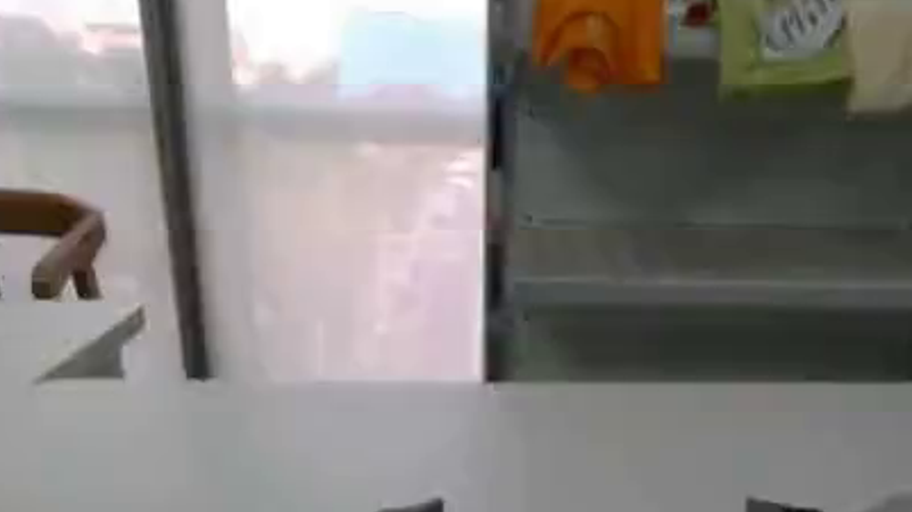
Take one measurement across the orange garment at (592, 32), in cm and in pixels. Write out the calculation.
Physical span ≈ 18.0 cm
Edge pixels: (533, 32), (662, 32)
Span in pixels = 662 − 533 = 129 px
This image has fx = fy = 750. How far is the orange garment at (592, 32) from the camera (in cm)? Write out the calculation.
Depth = focal length × physical span / span in pixels = 750 × 18.0 / 129 = 104.7 cm
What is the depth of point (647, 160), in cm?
147.3
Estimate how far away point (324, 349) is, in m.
1.780
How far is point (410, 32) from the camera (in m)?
1.559
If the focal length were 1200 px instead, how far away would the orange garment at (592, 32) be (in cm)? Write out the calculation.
Depth = focal length × physical span / span in pixels = 1200 × 18.0 / 129 = 167.4 cm
